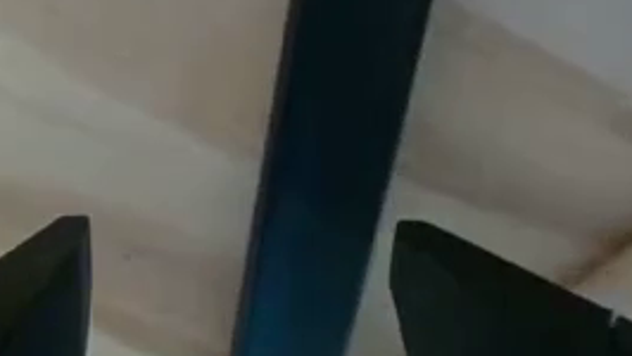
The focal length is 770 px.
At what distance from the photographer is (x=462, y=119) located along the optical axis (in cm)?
15.1

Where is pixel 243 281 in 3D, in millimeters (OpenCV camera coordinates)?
(-15, 20, 153)

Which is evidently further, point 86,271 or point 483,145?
point 483,145

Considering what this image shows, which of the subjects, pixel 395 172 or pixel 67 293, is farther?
pixel 395 172

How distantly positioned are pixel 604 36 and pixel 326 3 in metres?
0.053

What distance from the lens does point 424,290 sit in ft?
0.329

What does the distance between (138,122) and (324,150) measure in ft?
0.114

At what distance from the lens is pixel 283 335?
0.505 ft

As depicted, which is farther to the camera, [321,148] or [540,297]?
[321,148]

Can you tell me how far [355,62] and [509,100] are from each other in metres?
0.033

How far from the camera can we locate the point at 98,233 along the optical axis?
0.485 feet

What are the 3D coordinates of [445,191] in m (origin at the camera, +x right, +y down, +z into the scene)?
(0.024, 0.002, 0.155)

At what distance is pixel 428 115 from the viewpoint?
14.9 cm

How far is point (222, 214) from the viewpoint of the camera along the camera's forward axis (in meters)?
0.150

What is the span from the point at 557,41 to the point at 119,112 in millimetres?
81

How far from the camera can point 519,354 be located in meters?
0.081

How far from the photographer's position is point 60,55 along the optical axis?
13.5 cm
